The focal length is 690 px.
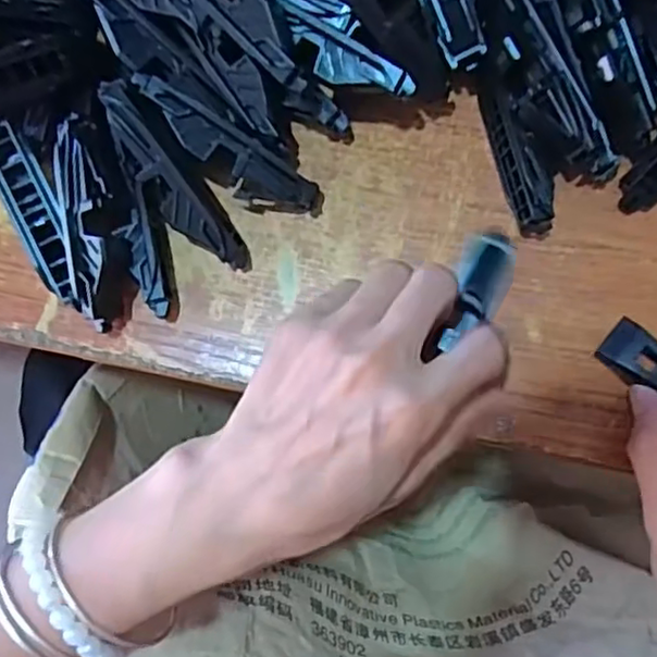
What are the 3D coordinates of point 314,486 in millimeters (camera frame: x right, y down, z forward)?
(-5, 54, 228)

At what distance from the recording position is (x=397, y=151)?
30.8cm

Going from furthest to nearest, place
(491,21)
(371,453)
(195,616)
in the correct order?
(195,616)
(491,21)
(371,453)

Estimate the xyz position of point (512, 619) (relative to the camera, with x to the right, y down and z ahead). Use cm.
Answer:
(12.1, 19.0, 43.1)

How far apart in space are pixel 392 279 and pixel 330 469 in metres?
0.075

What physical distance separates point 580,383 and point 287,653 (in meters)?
0.206

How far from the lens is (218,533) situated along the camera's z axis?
0.767ft

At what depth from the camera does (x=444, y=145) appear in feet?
1.009

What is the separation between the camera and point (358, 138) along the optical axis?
0.310 meters

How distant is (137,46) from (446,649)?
1.206 ft

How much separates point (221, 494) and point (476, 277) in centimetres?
13.3

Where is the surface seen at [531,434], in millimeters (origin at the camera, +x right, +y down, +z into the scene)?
(86, 45, 287)

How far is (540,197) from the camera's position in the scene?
28.7 cm

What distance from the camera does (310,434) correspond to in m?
0.230

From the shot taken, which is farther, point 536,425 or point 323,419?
point 536,425

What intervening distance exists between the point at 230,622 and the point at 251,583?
1.61 inches

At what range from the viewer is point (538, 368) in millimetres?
291

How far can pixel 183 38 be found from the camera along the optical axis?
29.0cm

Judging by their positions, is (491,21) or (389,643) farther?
(389,643)

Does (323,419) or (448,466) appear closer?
(323,419)

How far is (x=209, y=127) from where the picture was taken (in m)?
0.282

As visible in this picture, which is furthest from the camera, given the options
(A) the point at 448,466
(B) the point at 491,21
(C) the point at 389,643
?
(A) the point at 448,466

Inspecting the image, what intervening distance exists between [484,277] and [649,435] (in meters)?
0.089
